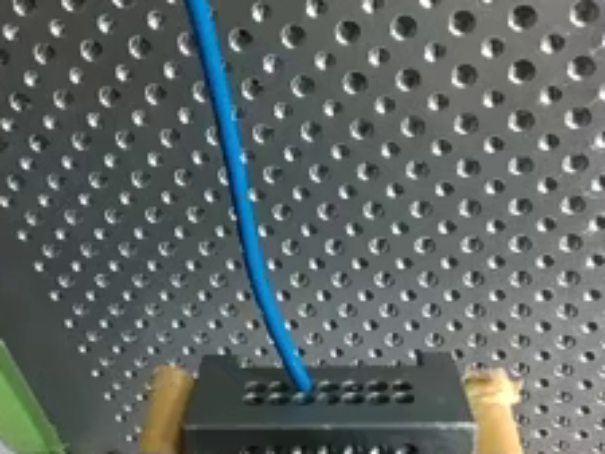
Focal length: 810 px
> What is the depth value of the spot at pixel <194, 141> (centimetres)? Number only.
33.5
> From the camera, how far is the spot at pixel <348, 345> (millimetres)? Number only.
396
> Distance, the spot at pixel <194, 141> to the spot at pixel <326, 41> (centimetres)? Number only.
7.3
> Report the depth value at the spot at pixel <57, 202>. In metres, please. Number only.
0.370
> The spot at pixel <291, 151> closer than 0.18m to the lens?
No.
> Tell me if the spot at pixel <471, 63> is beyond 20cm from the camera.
Yes.
